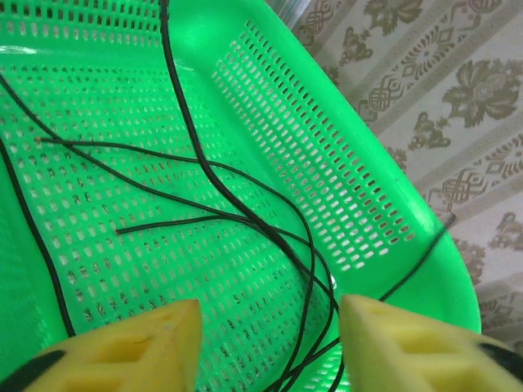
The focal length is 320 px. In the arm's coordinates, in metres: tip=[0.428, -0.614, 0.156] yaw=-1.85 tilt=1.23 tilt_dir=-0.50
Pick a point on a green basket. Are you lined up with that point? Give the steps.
Green basket: at (82, 60)
Where the gripper would land if lowered straight down: (153, 385)
Error right in the picture ≈ -0.115 m
Error up in the picture ≈ 0.225 m
Picture right, in the arm's axes = (cos(yaw), sin(yaw)) = (cos(-1.85), sin(-1.85)) = (-0.276, -0.961)
Picture up, in the arm's axes = (-sin(yaw), cos(yaw)) = (0.961, -0.276)
Move = error right * picture right + error up * picture up = -0.115 * (-0.276, -0.961) + 0.225 * (0.961, -0.276) = (0.248, 0.048) m
Target = tip + move = (0.428, -0.614) + (0.248, 0.048) = (0.676, -0.566) m
Distance to move = sqrt(0.248^2 + 0.048^2) = 0.253 m
Lined up (within 0.02 m)? 0.253 >= 0.02, so no
